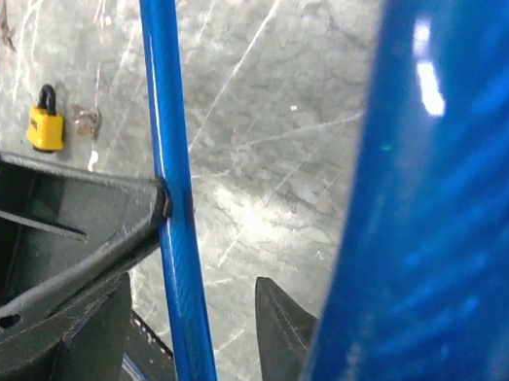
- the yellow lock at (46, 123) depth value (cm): 43
